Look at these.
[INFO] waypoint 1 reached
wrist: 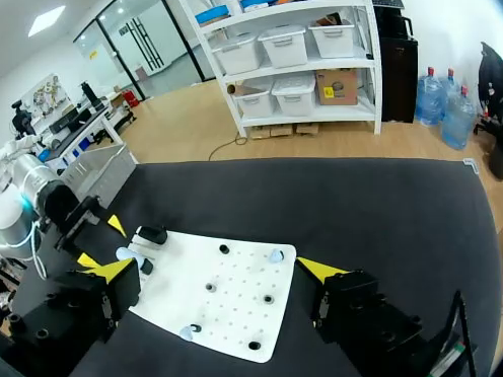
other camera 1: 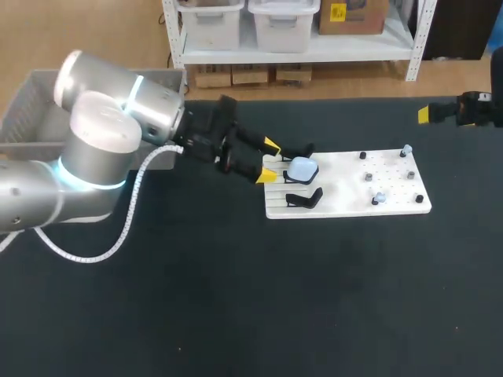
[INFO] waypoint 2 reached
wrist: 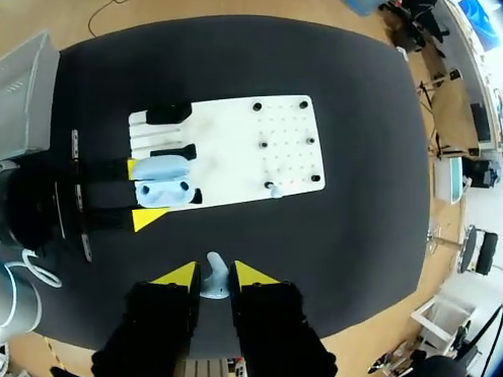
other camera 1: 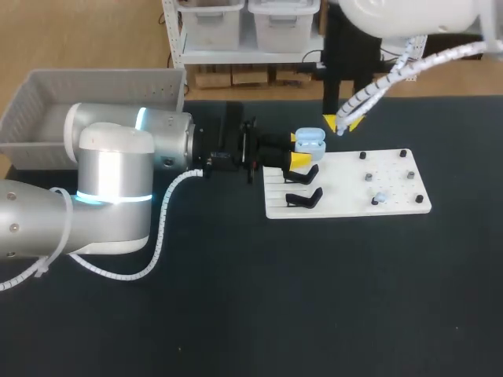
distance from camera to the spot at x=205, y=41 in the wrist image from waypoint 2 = 29.9 cm
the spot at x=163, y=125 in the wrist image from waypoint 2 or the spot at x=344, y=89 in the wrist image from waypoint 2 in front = the spot at x=163, y=125 in the wrist image from waypoint 2
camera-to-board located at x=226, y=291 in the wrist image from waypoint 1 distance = 25.8 cm
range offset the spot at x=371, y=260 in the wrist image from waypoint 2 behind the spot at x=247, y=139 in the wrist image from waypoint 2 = 7.0 cm
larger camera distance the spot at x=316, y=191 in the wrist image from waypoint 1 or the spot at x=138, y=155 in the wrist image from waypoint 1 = the spot at x=138, y=155 in the wrist image from waypoint 1
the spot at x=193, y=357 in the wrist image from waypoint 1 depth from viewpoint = 20.5 cm
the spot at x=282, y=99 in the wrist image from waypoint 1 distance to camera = 144.6 cm
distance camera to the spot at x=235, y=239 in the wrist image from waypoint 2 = 32.7 cm
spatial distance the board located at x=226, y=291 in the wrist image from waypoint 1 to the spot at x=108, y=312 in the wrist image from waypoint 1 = 21.8 cm
